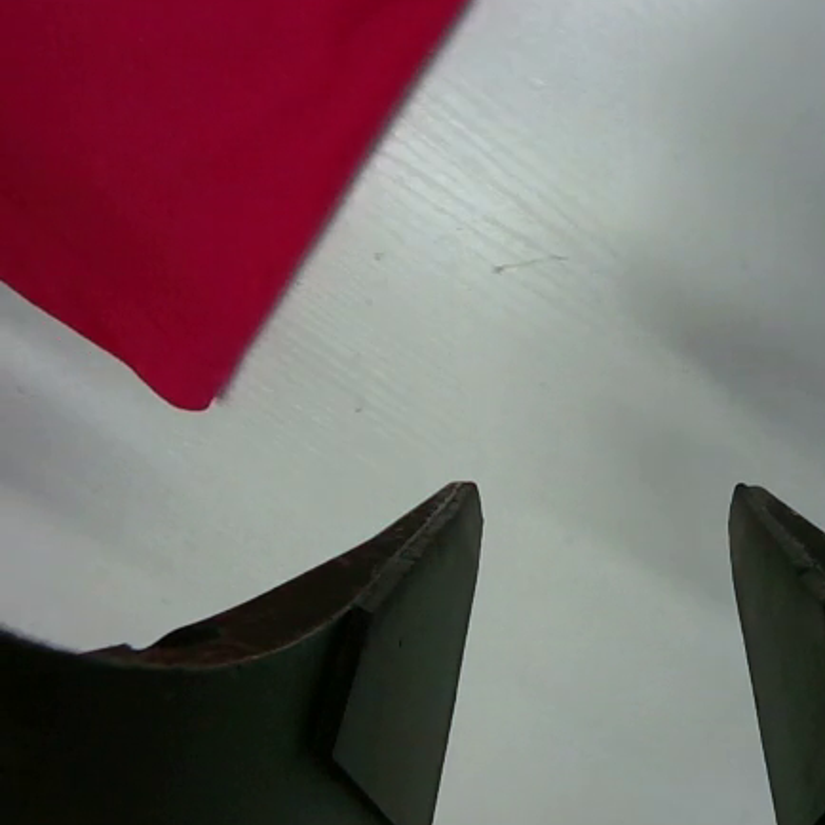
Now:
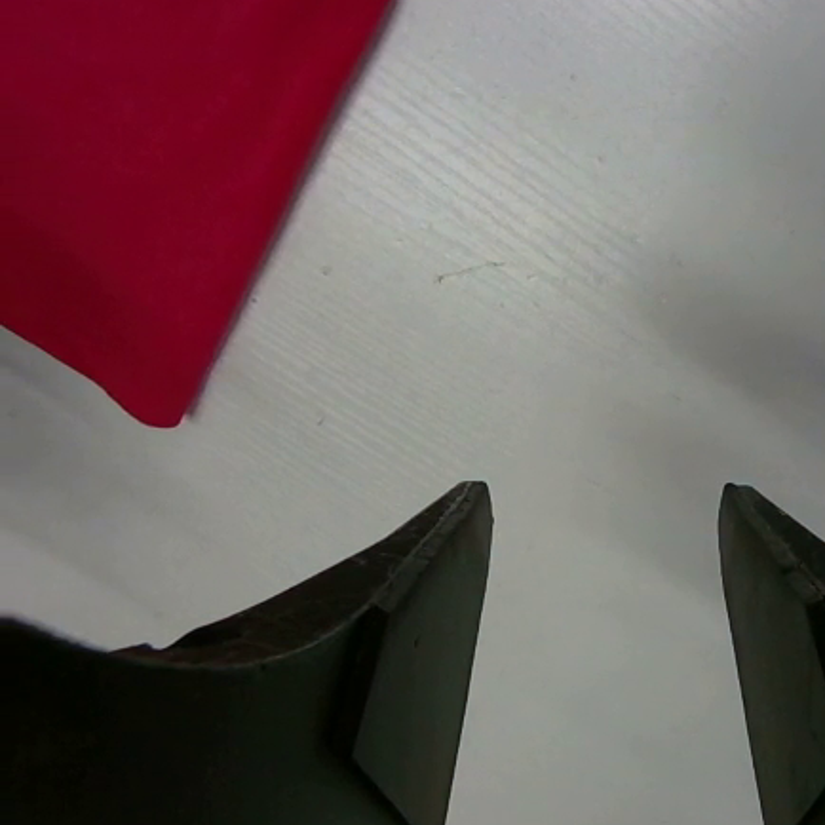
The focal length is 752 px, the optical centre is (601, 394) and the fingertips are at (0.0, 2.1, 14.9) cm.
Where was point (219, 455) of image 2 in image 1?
[248, 439]
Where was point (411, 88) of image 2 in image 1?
[486, 75]
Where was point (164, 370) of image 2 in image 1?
[197, 354]
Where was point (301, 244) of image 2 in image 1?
[355, 229]
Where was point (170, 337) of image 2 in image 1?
[206, 318]
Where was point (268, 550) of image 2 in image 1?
[292, 536]
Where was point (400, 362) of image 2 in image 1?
[449, 352]
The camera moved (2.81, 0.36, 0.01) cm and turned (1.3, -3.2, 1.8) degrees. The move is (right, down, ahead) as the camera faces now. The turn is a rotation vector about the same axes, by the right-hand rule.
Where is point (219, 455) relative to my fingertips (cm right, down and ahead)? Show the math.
Match in image 1: (248, 439)
Lens distortion: small
With the camera's turn undone = (248, 439) rotated by (-1.3, 3.2, -1.8) degrees = (299, 465)
Disparity in x = 299 - 219 = 80 px
Pixels from centre = 299 - 601 = -302 px
Depth = (focal length * move right - pixels from centre * move ahead) / disparity = (752 * 2.81 - (-302) * 0.01) / 80 = (2113.12 - (-3.02)) / 80 = 2116.14 / 80 = 26.5 cm
Right of the camera = (x - centre x) * depth / focal length = (219 - 601) * 26.5 / 752 = -13.5 cm
Down from the camera = (y - centre y) * depth / focal length = (455 - 394) * 26.5 / 752 = 2.1 cm
From the fingertips = (right, down, depth) - fingertips = (-13.5, 2.1, 26.5) - (0.0, 2.1, 14.9) = (-13.5, 0.0, 11.6) cm
If I closed now, would that point be between the fingertips? no
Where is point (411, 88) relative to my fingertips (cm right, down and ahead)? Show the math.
Match in image 1: (486, 75)
Lens distortion: small
With the camera's turn undone = (486, 75) rotated by (-1.3, 3.2, -1.8) degrees = (520, 100)
Disparity in x = 520 - 411 = 109 px
Pixels from centre = 520 - 601 = -81 px
Depth = (focal length * move right - pixels from centre * move ahead) / disparity = (752 * 2.81 - (-81) * 0.01) / 109 = (2113.12 - (-0.81)) / 109 = 2113.93 / 109 = 19.4 cm
Right of the camera = (x - centre x) * depth / focal length = (411 - 601) * 19.4 / 752 = -4.9 cm
Down from the camera = (y - centre y) * depth / focal length = (88 - 394) * 19.4 / 752 = -7.9 cm
From the fingertips = (right, down, depth) - fingertips = (-4.9, -7.9, 19.4) - (0.0, 2.1, 14.9) = (-4.9, -10.0, 4.5) cm
If I closed now, would that point be between the fingertips? no
